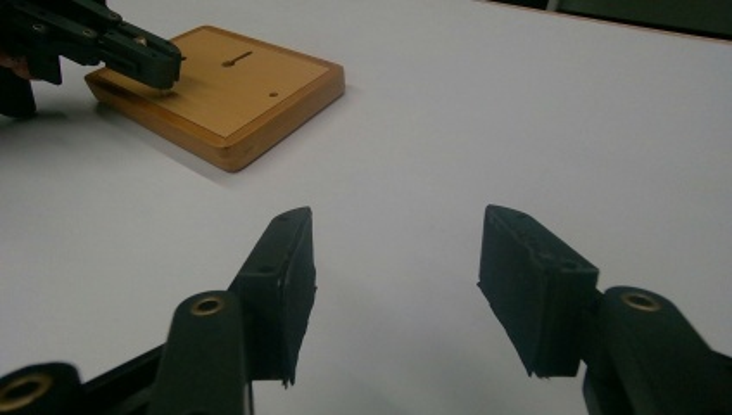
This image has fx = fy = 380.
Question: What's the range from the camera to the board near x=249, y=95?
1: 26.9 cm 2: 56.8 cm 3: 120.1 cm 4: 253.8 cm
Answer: 1

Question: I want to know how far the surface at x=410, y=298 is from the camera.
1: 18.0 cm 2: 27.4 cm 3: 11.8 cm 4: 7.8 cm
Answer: 1

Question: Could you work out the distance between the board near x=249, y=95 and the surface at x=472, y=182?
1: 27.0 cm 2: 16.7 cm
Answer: 2

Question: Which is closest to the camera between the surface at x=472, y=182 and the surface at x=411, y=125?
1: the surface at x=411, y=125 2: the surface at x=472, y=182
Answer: 2

